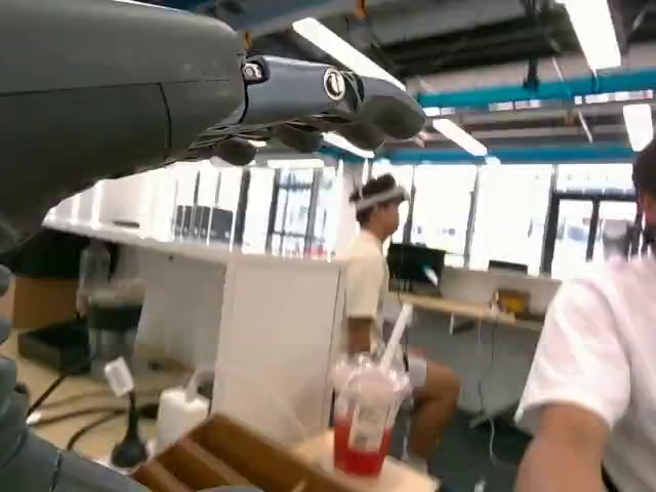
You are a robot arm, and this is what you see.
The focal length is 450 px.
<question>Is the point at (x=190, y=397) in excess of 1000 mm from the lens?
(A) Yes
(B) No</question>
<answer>B</answer>
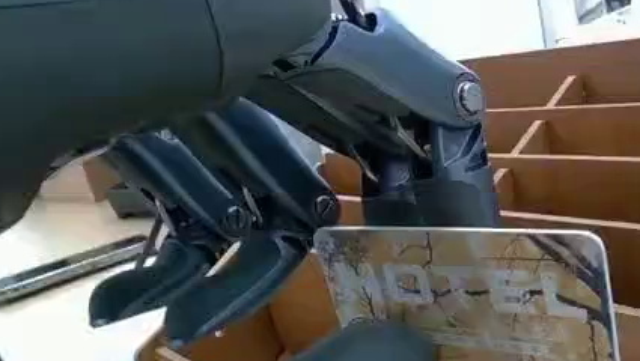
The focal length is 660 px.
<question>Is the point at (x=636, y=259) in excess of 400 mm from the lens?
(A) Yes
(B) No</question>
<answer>B</answer>
